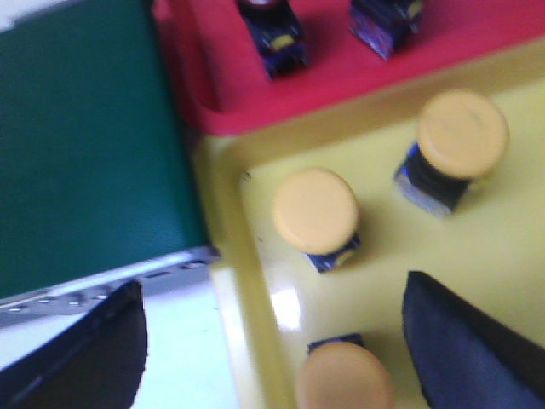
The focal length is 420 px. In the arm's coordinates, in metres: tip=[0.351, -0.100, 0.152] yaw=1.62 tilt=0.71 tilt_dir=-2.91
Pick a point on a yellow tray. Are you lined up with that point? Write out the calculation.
Yellow tray: pixel (485, 250)
Where the gripper would land, going straight down: (316, 325)
Error right in the image ≈ 0.098 m
Error up in the image ≈ 0.039 m
Image right, in the arm's axes = (cos(yaw), sin(yaw)) = (cos(1.62), sin(1.62)) = (-0.049, 0.999)
Image up, in the arm's axes = (-sin(yaw), cos(yaw)) = (-0.999, -0.049)
Move = error right × image right + error up × image up = 0.098 × (-0.049, 0.999) + 0.039 × (-0.999, -0.049) = (-0.044, 0.096) m
Target = tip + move = (0.351, -0.100) + (-0.044, 0.096) = (0.307, -0.004) m
Length of the move = √((-0.044)² + 0.096²) = 0.106 m
Lined up (within 0.02 m)? 0.106 ≥ 0.02, so no
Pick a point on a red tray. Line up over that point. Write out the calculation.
Red tray: pixel (230, 97)
Where the gripper would land, going straight down: (316, 325)
Error right in the image ≈ -0.050 m
Error up in the image ≈ 0.149 m
Image right, in the arm's axes = (cos(yaw), sin(yaw)) = (cos(1.62), sin(1.62)) = (-0.049, 0.999)
Image up, in the arm's axes = (-sin(yaw), cos(yaw)) = (-0.999, -0.049)
Move = error right × image right + error up × image up = -0.050 × (-0.049, 0.999) + 0.149 × (-0.999, -0.049) = (-0.146, -0.057) m
Target = tip + move = (0.351, -0.100) + (-0.146, -0.057) = (0.205, -0.157) m
Length of the move = √((-0.146)² + (-0.057)²) = 0.157 m
Lined up already (within 0.02 m)? 0.157 ≥ 0.02, so no
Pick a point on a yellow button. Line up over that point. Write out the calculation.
Yellow button: pixel (462, 136)
Where the gripper would land, going straight down: (316, 325)
Error right in the image ≈ 0.073 m
Error up in the image ≈ 0.075 m
Image right, in the arm's axes = (cos(yaw), sin(yaw)) = (cos(1.62), sin(1.62)) = (-0.049, 0.999)
Image up, in the arm's axes = (-sin(yaw), cos(yaw)) = (-0.999, -0.049)
Move = error right × image right + error up × image up = 0.073 × (-0.049, 0.999) + 0.075 × (-0.999, -0.049) = (-0.079, 0.069) m
Target = tip + move = (0.351, -0.100) + (-0.079, 0.069) = (0.272, -0.031) m
Length of the move = √((-0.079)² + 0.069²) = 0.105 m
Lined up already (within 0.02 m)? 0.105 ≥ 0.02, so no
